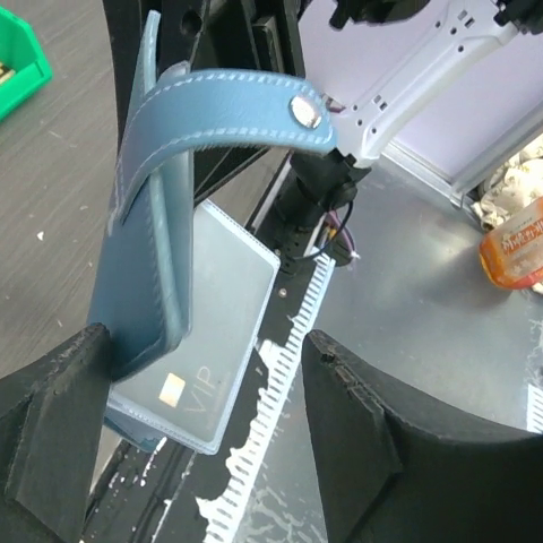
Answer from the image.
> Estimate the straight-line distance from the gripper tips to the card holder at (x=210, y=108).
6.7 centimetres.
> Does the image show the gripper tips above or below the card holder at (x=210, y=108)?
Below.
